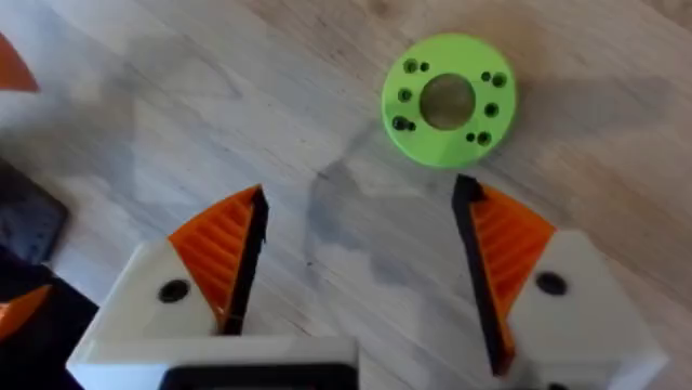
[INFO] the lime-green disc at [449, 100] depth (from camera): 29 centimetres.
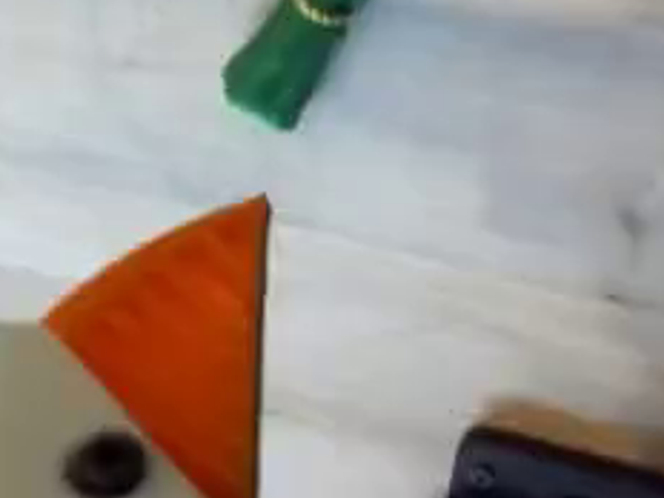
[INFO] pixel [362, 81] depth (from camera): 34 centimetres.
